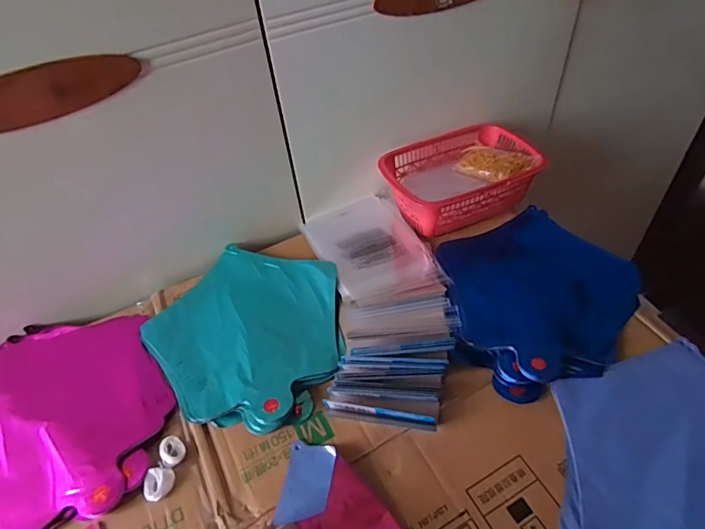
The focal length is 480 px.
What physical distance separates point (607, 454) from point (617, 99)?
973 mm

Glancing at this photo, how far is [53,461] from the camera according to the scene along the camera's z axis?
0.490 m

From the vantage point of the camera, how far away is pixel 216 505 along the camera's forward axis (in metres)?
0.456

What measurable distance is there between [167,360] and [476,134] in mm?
552

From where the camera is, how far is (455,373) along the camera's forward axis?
0.524 m

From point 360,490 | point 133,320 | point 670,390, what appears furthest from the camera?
point 133,320

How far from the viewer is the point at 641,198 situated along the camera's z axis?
124.9 cm

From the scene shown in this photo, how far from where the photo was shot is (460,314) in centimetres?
56.7

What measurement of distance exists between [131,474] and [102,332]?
0.668 feet

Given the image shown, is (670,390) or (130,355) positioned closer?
(670,390)

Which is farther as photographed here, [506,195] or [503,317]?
[506,195]

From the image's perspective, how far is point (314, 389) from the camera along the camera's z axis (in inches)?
20.74

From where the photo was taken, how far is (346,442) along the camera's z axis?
48.4 centimetres

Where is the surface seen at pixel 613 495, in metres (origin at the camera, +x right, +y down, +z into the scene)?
(0.239, 0.211, 0.432)

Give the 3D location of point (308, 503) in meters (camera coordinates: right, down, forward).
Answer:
(-0.040, 0.220, 0.441)

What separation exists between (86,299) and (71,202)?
12.3cm

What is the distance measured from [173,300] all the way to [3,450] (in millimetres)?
234

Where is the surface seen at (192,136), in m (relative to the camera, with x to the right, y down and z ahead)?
(-0.224, -0.180, 0.677)

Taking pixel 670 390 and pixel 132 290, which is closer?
pixel 670 390

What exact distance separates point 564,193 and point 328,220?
3.072ft

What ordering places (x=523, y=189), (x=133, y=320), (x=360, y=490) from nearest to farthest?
1. (x=360, y=490)
2. (x=133, y=320)
3. (x=523, y=189)

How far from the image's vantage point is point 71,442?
50.2cm

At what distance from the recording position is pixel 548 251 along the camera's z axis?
0.634 m
